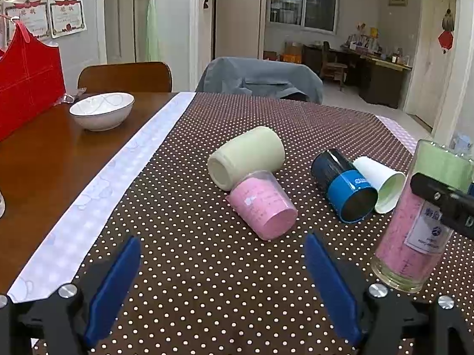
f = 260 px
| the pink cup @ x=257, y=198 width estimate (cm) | 5.9 |
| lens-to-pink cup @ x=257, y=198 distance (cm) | 29.9 |
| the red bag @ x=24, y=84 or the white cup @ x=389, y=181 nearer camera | white cup |
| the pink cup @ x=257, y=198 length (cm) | 8.5 |
